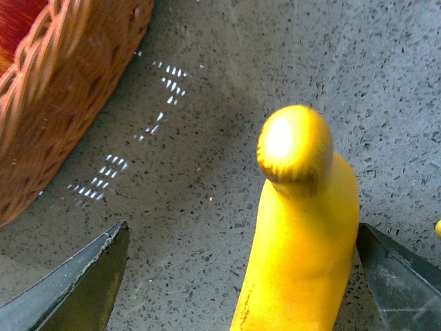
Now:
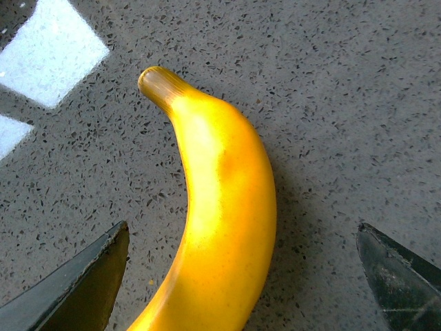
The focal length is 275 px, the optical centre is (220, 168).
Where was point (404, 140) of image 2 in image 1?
out of view
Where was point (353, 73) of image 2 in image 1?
out of view
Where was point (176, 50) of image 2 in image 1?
out of view
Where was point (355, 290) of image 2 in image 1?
out of view
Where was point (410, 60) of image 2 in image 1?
out of view
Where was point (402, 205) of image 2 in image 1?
out of view
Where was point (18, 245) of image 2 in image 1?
out of view
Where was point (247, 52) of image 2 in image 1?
out of view
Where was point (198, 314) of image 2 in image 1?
out of view
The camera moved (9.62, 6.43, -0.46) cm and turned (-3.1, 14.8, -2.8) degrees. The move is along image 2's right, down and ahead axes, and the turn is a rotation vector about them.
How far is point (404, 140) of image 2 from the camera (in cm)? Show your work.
Match in image 1: out of view, so can't triangulate
Depth ~ 13.8 cm
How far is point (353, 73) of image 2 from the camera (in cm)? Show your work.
Match in image 1: out of view, so can't triangulate
Depth ~ 14.2 cm
